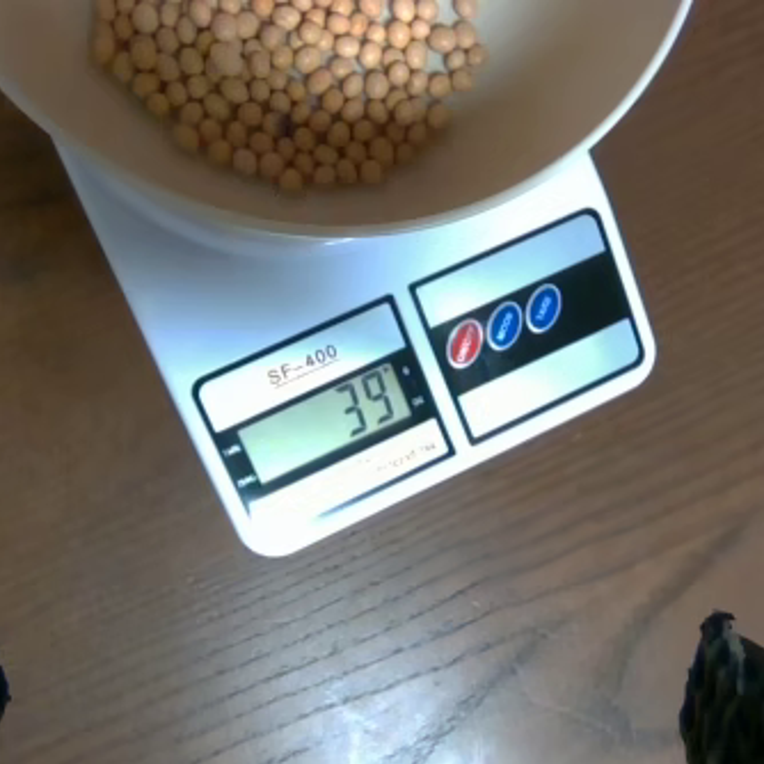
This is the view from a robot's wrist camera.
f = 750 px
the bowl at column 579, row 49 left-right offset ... right: 2in
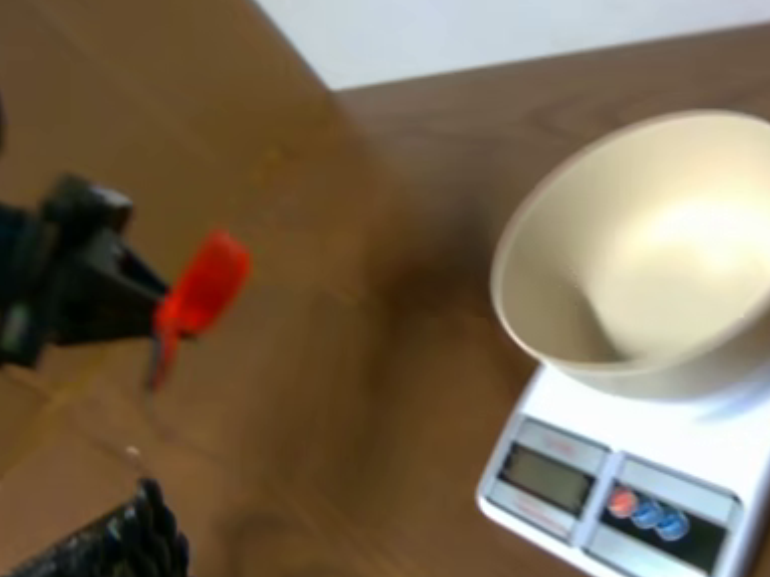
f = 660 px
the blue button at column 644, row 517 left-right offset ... right: 3in
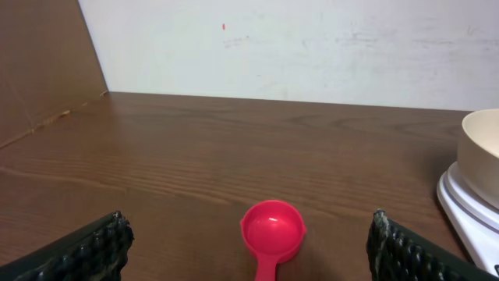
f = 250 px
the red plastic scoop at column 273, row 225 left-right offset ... right: 1in
